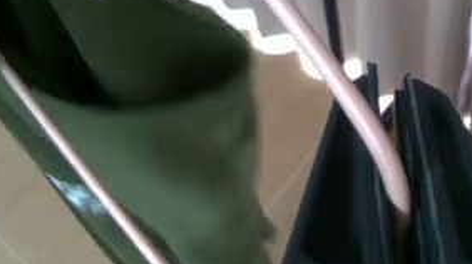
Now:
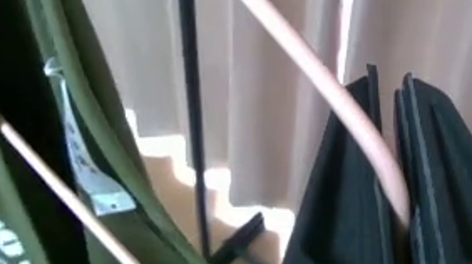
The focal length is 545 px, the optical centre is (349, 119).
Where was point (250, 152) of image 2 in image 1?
[382, 42]
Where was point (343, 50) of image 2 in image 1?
out of view
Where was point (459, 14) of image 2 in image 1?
out of view
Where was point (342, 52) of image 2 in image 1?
out of view
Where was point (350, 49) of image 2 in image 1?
out of view
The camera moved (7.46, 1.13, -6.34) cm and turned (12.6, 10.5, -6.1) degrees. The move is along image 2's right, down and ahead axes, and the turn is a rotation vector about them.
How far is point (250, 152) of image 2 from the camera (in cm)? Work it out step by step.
Match in image 1: (382, 42)
Lens distortion: small
Corrected for the turn = (382, 42) rotated by (-12.6, -10.5, 6.1) degrees = (283, 161)
Parallax in x = 283 - 250 = 33 px
Pixels from centre = 283 - 349 = -66 px
Depth = (focal length × move right - pixels from centre × move ahead) / parallax = (545 × 7.46 - (-66) × (-6.34)) / 33 = (4065.7 - 418.44) / 33 = 3647.26 / 33 = 110.5 cm
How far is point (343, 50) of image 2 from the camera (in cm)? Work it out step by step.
Match in image 1: out of view, so can't triangulate
Depth ≈ 82.5 cm
